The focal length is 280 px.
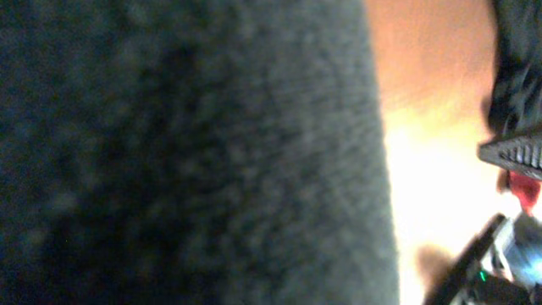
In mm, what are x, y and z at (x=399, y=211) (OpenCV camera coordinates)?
(174, 80, 375)

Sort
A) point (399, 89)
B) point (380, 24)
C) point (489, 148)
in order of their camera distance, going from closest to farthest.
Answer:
point (489, 148) → point (380, 24) → point (399, 89)

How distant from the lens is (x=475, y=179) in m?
0.496

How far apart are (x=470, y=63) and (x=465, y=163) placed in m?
0.168

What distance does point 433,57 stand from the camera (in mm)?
389

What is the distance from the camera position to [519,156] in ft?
0.819

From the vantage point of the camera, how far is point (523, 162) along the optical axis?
24.9cm

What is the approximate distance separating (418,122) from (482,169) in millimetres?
239

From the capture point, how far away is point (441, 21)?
39.3cm

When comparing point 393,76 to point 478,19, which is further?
point 478,19

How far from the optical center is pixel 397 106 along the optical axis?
353 mm

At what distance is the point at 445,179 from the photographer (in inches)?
17.12

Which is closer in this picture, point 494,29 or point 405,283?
point 405,283

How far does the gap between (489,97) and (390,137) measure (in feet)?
0.987

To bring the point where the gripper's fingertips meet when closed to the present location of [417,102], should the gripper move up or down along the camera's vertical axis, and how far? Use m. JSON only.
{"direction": "up", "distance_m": 0.103}

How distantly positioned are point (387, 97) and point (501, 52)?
359 millimetres

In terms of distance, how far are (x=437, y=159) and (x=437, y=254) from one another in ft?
0.518

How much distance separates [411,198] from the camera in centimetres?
38.7

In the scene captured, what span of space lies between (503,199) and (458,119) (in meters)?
0.278

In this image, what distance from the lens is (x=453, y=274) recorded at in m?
0.476

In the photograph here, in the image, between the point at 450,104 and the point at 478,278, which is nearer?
the point at 450,104

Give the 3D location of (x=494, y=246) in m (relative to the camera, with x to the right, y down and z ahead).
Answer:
(0.421, 0.176, 0.514)

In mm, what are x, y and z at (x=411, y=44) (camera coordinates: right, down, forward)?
(182, -142, 358)

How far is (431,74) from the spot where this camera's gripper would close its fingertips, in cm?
40.0

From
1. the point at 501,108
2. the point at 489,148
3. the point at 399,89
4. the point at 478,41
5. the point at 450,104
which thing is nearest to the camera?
the point at 489,148

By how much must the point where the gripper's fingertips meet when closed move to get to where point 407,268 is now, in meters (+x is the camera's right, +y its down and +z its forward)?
(0.199, 0.135, 0.303)
